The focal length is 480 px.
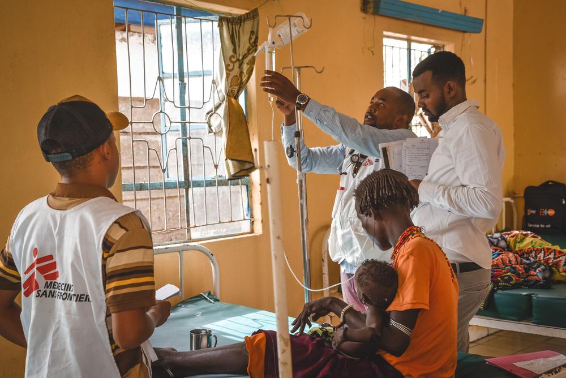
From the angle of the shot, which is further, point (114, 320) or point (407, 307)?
point (407, 307)

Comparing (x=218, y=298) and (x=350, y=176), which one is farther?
(x=218, y=298)

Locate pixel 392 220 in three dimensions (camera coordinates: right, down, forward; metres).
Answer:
(0.37, 0.11, 1.62)

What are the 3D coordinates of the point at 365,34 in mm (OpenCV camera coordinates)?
(749, -1399, 4379)

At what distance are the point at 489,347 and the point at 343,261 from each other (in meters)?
2.32

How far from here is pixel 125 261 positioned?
3.56ft

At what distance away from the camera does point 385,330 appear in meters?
1.42

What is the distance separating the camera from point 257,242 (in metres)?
3.73

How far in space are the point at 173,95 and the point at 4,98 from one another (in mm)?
1082

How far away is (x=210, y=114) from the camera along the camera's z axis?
135 inches

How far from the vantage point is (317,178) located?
162 inches

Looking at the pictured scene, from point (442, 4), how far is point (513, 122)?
1780 millimetres

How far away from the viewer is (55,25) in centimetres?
281

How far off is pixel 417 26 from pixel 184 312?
3.56 metres

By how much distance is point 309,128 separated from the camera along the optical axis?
13.1 feet

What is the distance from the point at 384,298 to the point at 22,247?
1.00 meters

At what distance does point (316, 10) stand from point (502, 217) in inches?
131

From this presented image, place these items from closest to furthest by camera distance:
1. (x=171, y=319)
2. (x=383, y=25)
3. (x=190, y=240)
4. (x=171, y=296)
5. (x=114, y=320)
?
(x=114, y=320)
(x=171, y=296)
(x=171, y=319)
(x=190, y=240)
(x=383, y=25)

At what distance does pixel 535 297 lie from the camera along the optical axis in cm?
357

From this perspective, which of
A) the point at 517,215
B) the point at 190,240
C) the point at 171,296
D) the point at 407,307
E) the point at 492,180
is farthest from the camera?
the point at 517,215

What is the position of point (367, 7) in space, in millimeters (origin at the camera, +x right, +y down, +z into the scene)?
(752, -1623, 4336)

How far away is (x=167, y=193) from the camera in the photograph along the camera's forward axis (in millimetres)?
3461

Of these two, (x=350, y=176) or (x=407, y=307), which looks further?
(x=350, y=176)
